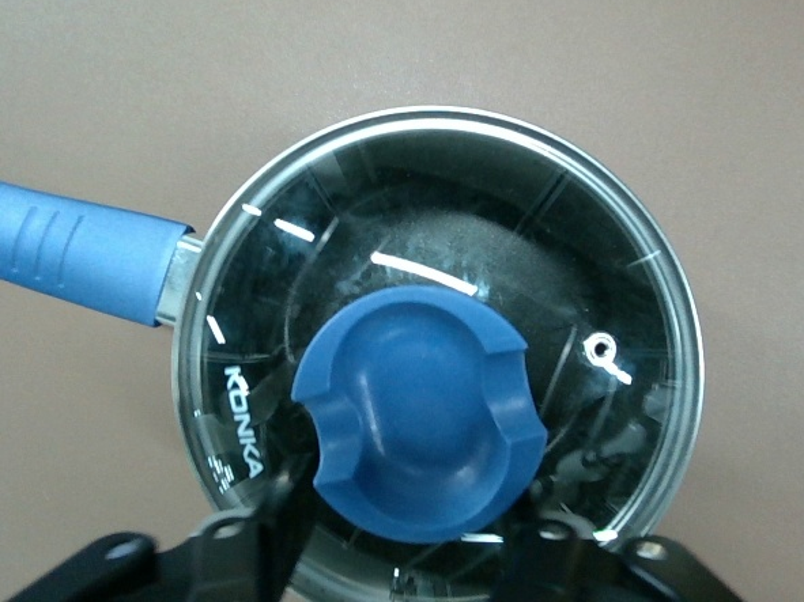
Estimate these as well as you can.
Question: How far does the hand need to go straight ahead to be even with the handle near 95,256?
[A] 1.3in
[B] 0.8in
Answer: [B]

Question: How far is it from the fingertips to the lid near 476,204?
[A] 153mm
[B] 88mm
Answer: [B]

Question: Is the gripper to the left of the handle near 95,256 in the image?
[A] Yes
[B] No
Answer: [B]

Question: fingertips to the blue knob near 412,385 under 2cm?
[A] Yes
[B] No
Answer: [B]

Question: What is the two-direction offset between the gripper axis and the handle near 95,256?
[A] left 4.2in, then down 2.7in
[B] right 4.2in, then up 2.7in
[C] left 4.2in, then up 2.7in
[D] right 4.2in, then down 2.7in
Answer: [C]

